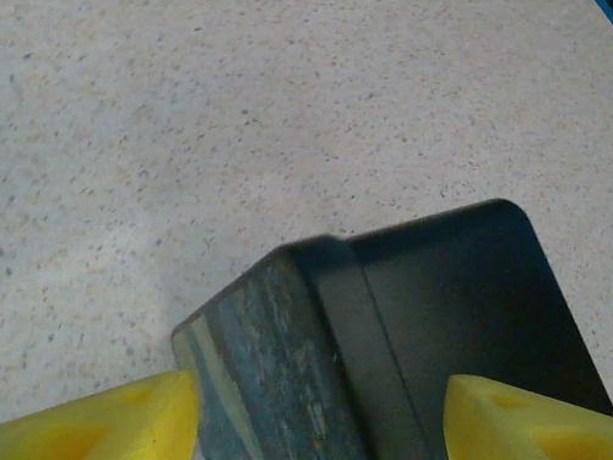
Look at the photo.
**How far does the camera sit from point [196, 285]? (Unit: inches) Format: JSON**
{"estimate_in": 11.0}

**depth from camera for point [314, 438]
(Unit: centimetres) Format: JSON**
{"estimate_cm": 12.9}

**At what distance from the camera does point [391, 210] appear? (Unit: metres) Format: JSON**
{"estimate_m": 0.351}

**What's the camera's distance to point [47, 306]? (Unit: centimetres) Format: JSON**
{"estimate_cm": 24.7}

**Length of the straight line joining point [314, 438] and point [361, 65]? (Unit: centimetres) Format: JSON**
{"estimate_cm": 32.1}

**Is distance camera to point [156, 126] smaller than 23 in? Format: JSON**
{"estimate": true}

